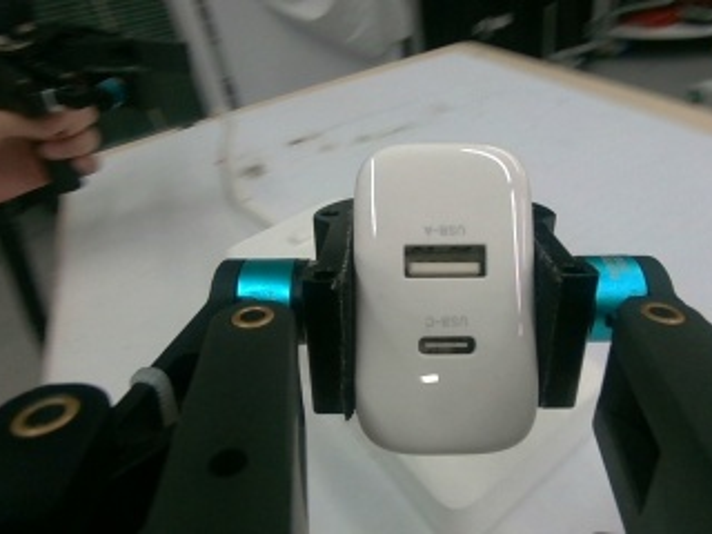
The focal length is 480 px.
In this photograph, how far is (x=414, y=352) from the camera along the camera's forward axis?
0.309 feet

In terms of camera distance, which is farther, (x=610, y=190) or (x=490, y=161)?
(x=610, y=190)

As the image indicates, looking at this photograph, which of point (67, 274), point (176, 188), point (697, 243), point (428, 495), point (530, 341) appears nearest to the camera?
point (530, 341)

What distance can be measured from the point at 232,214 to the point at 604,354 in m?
0.296

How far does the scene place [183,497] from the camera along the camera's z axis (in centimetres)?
5.0

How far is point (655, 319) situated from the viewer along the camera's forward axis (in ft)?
0.232

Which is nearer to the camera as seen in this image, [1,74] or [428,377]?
[428,377]

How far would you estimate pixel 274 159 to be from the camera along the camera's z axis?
474mm

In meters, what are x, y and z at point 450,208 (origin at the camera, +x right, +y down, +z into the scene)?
(0.019, -0.012, 0.096)

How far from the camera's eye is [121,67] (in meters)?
0.351

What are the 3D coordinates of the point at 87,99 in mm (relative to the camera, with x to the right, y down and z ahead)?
(-159, -100, 297)

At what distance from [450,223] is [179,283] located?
0.282 m

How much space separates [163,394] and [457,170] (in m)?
0.068

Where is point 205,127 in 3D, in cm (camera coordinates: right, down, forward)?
(-17.3, -16.1, 57.3)

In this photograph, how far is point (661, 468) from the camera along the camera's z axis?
5.8cm

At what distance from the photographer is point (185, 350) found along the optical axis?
0.263ft

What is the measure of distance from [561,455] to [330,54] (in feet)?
6.276

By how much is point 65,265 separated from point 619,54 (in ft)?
9.343

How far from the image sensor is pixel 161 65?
367 millimetres

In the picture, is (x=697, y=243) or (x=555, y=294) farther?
(x=697, y=243)

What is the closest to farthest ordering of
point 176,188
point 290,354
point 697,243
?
1. point 290,354
2. point 697,243
3. point 176,188

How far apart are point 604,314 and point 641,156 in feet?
1.124

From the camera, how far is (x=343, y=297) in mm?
90
